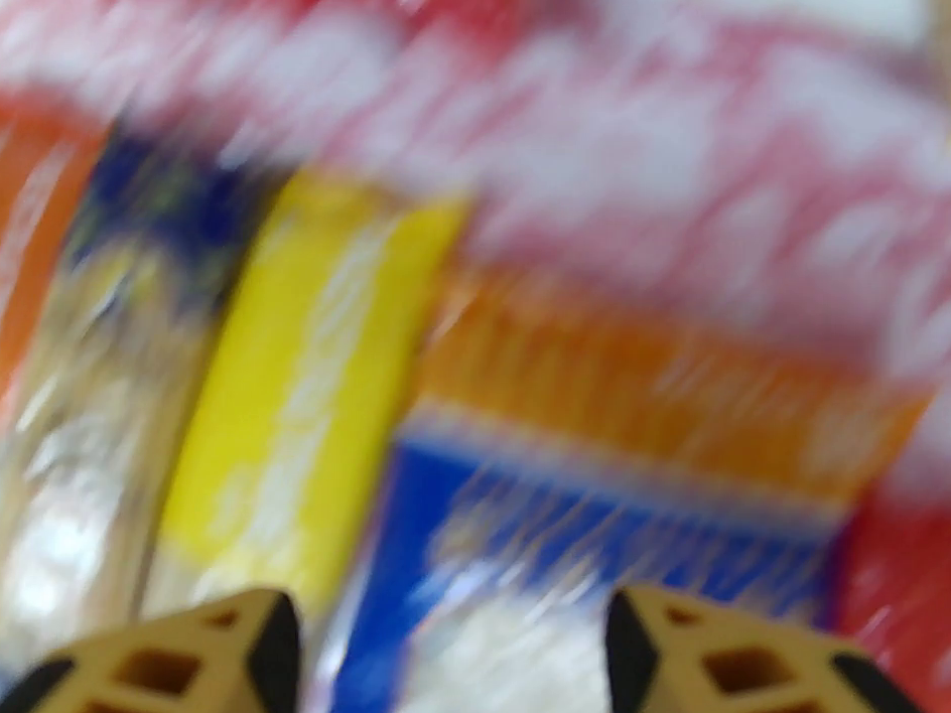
Q: Suppose a robot must pull the yellow PASTATIME pack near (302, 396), not push it, so it lines up with the image centre. Which side of the yellow PASTATIME pack should the gripper hold, left or right?
A: right
Q: Gripper's leading side when heading for the yellow PASTATIME pack, camera view: left or right?
A: left
